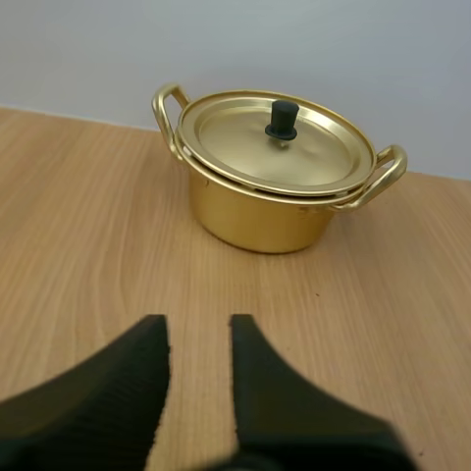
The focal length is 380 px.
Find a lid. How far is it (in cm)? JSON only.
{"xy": [276, 142], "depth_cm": 31.5}
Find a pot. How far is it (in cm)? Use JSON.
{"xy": [278, 162], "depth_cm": 29.4}
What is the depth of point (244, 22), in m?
0.38
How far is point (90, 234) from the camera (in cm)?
30.2
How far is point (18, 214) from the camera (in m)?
0.30
